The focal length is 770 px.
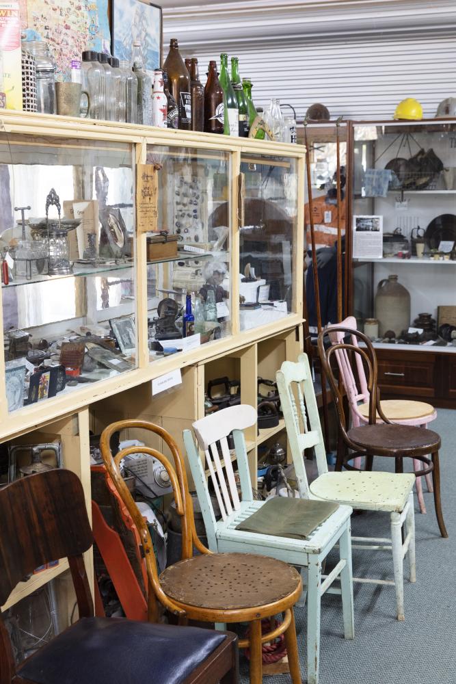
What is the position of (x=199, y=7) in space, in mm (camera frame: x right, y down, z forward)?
(-244, -2840, 6543)

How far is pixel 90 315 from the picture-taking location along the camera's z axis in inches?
104

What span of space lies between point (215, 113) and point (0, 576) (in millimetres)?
2091

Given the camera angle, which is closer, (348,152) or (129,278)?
(129,278)

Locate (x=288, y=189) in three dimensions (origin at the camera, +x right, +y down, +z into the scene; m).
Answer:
(0.31, -0.78, 3.94)

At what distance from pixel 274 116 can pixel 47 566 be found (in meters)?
2.39

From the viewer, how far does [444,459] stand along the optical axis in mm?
4762

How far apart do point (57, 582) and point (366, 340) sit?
1.92 m

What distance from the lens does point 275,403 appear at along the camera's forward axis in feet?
12.7

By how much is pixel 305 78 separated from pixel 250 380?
180 inches

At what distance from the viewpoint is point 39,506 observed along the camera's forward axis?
193cm

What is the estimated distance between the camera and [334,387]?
3.45m

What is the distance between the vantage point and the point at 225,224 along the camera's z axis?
3.29 metres

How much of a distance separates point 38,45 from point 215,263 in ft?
4.06

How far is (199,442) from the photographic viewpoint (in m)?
2.56

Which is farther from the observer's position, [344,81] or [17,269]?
[344,81]

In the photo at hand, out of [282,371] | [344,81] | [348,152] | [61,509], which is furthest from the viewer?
[344,81]

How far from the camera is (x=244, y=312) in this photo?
3.52m

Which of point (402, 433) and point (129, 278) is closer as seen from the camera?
point (129, 278)

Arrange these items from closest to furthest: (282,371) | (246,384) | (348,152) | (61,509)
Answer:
(61,509) < (282,371) < (246,384) < (348,152)

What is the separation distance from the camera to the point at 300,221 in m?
4.07

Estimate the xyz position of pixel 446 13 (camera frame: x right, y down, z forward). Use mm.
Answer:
(1759, -2650, 6207)

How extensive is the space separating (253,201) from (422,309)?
10.1 ft
